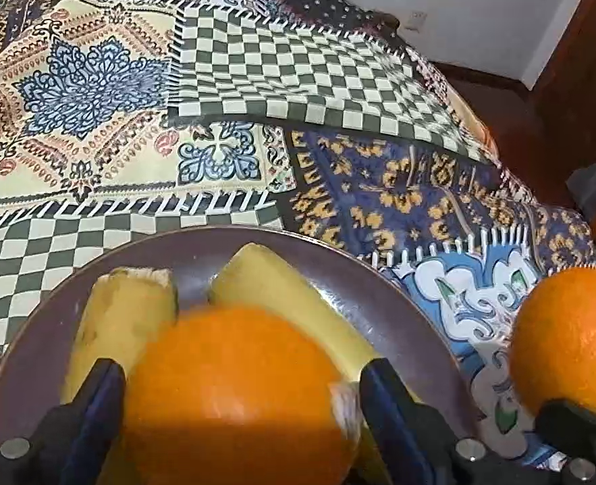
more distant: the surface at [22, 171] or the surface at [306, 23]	the surface at [306, 23]
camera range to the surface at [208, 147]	9.7 in
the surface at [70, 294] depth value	5.9 in
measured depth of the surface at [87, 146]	8.9 in
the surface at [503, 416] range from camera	6.7 in
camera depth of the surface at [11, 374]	4.8 in
